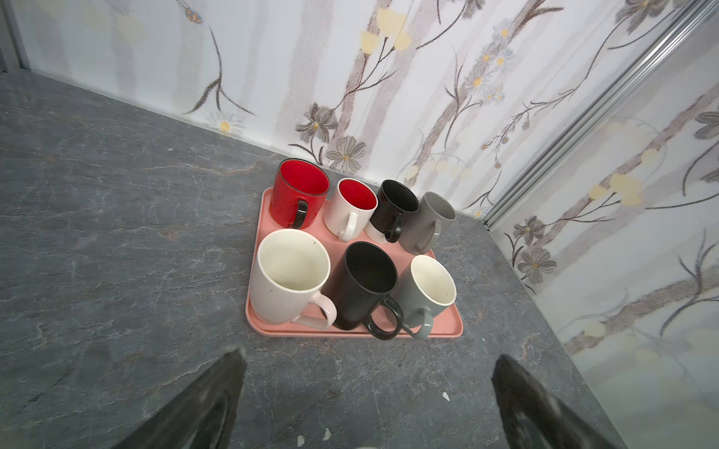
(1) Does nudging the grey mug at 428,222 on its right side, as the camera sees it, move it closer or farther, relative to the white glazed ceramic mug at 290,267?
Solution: closer
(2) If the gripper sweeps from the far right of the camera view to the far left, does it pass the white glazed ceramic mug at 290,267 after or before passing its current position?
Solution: after
